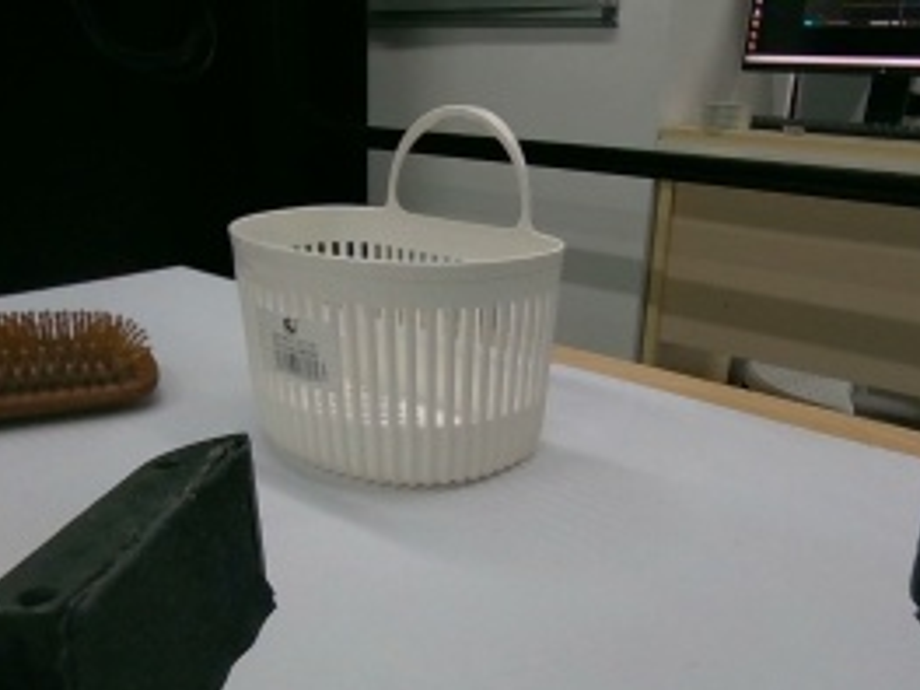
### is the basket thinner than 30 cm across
yep

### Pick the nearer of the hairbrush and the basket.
basket

